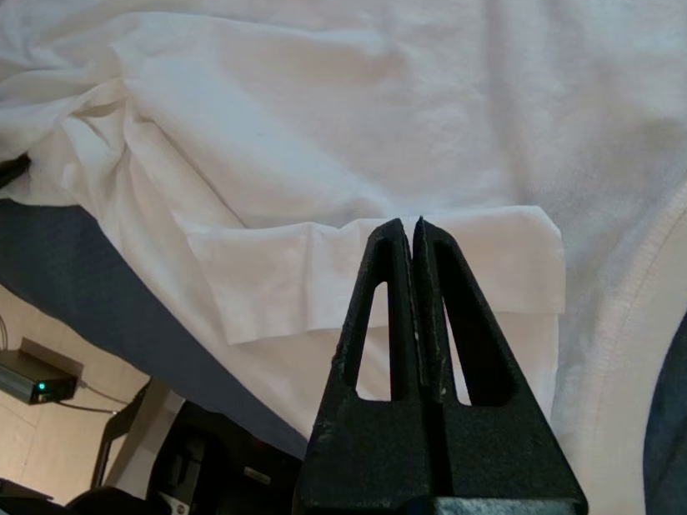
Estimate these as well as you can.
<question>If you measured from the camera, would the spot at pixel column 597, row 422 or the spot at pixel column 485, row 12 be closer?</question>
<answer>The spot at pixel column 597, row 422</answer>
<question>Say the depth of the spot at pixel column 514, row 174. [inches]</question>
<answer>Approx. 10.3 inches</answer>
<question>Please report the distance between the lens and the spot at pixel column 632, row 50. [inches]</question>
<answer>Approx. 9.3 inches</answer>
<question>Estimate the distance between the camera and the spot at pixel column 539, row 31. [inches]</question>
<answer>Approx. 10.3 inches</answer>
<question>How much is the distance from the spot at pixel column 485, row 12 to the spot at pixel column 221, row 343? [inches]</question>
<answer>Approx. 9.4 inches</answer>
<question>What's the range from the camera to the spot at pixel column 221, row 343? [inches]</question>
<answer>Approx. 12.9 inches</answer>
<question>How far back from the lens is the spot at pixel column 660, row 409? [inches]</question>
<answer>Approx. 9.0 inches</answer>
